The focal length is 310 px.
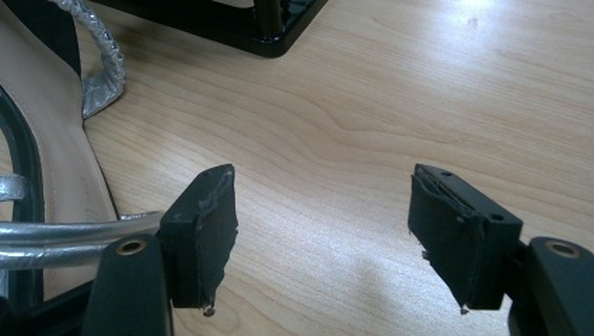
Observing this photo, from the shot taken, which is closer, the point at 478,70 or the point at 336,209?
the point at 336,209

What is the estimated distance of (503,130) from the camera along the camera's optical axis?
0.179 metres

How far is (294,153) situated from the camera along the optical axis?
18.0 centimetres

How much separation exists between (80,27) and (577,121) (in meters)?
0.367

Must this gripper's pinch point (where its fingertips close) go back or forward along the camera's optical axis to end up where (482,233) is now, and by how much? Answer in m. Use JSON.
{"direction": "back", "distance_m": 0.045}

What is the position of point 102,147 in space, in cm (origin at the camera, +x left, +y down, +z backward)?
(12.2, -1.3, -19.1)

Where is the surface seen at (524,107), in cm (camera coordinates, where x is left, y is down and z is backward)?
(-14.1, -3.7, -18.6)

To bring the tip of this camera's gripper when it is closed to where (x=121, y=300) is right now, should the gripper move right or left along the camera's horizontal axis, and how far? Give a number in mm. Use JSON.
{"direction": "left", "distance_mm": 39}

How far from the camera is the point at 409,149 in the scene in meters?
0.177

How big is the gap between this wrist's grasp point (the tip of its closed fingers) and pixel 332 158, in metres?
0.067

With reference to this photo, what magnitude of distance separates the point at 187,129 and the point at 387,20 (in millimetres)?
171

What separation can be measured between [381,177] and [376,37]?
0.118 m

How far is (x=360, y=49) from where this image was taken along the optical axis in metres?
0.220

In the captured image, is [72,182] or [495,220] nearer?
[495,220]

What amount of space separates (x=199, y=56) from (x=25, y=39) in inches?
3.92

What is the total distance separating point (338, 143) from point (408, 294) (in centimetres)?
8.8

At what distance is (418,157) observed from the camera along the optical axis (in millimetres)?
174

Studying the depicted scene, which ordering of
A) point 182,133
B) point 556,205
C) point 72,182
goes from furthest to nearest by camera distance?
1. point 182,133
2. point 556,205
3. point 72,182

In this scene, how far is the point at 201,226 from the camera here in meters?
0.070

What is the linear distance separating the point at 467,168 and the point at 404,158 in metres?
0.034

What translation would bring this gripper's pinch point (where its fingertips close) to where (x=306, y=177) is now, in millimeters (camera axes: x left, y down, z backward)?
(3, -1, -60)

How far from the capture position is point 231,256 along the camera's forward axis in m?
0.153

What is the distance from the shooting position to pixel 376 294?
140 millimetres

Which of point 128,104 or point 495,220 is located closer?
point 495,220

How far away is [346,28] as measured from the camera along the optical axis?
0.761 feet

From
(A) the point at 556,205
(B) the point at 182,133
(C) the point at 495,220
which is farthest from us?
(B) the point at 182,133

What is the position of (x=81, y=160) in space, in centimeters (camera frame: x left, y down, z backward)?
(11.1, -0.4, -15.6)
